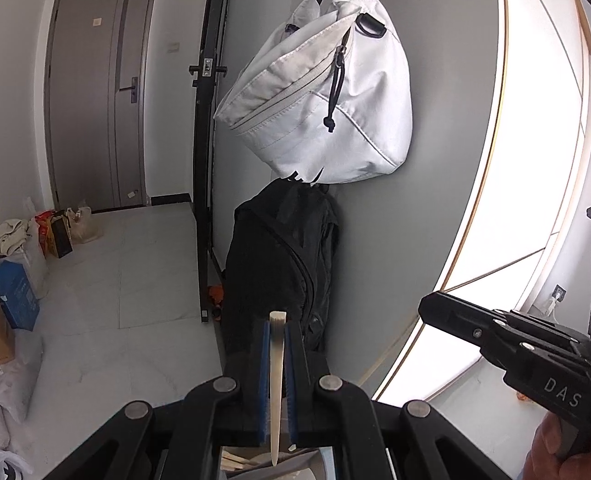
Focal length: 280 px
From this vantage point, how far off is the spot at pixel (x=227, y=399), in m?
Around 0.067 m.
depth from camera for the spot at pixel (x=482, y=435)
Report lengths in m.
Around 0.740 m.
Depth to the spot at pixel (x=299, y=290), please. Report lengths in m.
Around 0.414 m.
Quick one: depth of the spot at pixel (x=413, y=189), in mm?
Around 337 mm.
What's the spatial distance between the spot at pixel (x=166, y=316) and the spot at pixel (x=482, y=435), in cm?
Around 145.0 cm.
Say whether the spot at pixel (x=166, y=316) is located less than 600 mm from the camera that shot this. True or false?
False.
